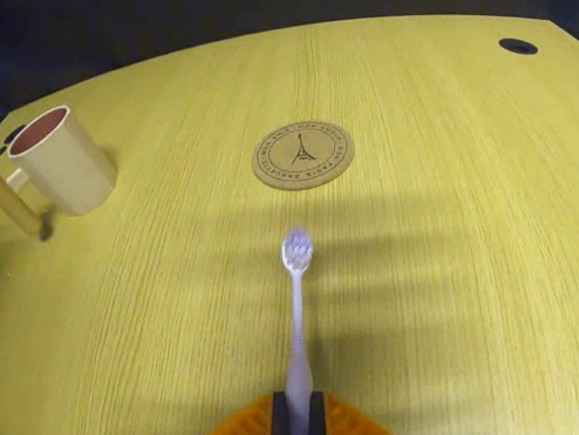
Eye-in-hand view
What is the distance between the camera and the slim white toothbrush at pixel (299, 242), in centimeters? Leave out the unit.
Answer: 19.9
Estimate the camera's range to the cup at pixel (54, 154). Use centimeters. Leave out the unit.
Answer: 28.1
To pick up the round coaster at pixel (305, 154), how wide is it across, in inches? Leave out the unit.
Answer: 3.4
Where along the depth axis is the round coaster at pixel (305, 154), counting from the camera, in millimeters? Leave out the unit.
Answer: 314
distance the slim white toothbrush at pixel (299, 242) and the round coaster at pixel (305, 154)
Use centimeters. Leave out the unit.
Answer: 14.2
